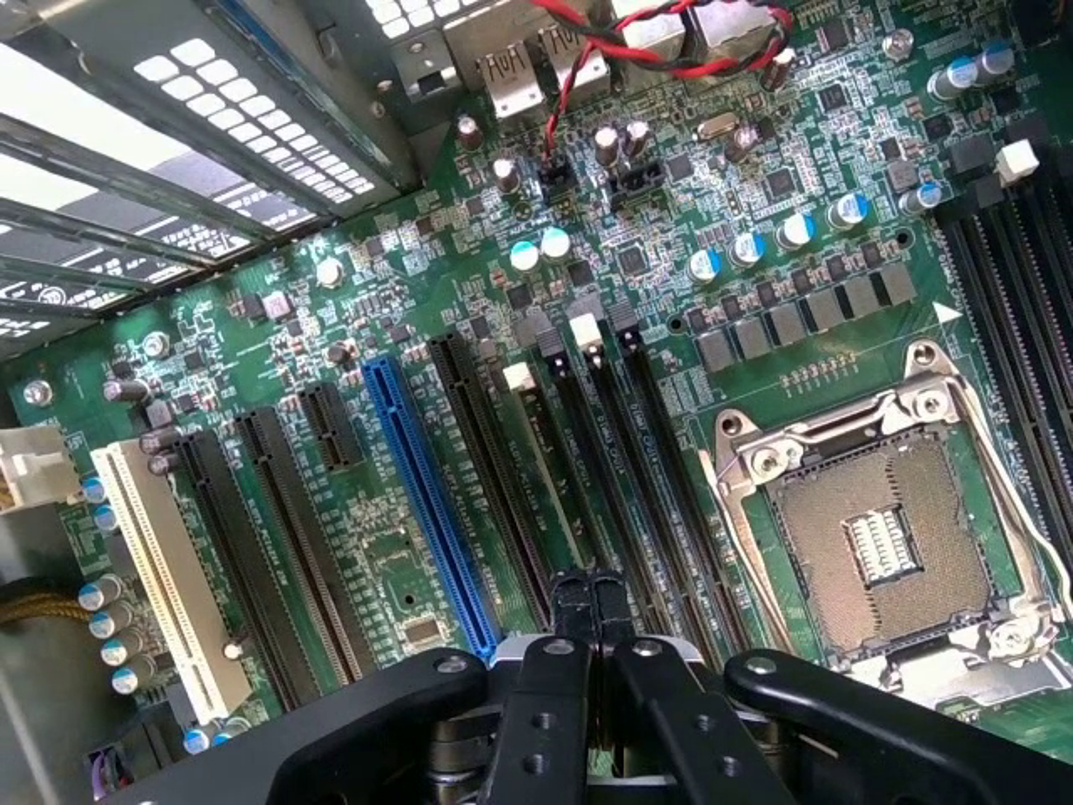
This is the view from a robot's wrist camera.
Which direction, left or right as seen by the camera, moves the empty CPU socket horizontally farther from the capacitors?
Right
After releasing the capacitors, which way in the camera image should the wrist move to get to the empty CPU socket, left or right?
Right
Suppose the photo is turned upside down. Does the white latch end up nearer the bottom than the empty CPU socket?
Yes
